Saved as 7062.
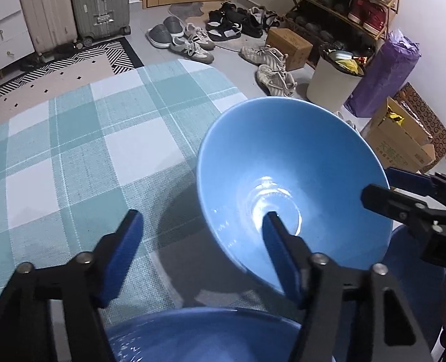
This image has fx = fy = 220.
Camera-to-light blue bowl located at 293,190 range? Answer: about 25.0 cm
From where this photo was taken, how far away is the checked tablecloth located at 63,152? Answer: about 23.5 cm
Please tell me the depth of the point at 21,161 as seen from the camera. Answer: about 21.2 cm
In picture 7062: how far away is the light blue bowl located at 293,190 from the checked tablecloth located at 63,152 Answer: about 29.5 cm
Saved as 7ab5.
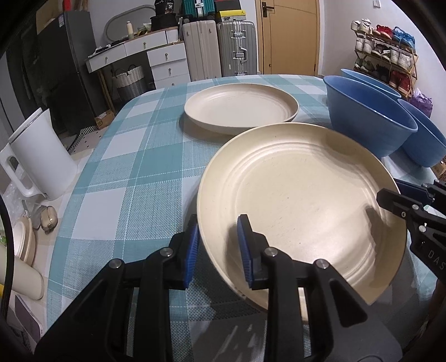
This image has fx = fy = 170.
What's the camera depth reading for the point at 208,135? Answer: about 29.4 cm
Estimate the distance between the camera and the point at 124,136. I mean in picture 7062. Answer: about 26.8 cm
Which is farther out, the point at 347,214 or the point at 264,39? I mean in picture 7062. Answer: the point at 264,39
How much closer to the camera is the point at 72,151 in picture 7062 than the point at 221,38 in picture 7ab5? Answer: 121.8 cm
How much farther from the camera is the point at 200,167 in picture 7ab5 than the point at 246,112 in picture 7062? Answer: 4.2 cm
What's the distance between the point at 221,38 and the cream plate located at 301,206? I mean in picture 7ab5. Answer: about 201.0 cm
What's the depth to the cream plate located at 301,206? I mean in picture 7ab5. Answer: about 16.4 cm
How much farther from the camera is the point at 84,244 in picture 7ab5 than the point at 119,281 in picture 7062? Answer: 8.2 cm
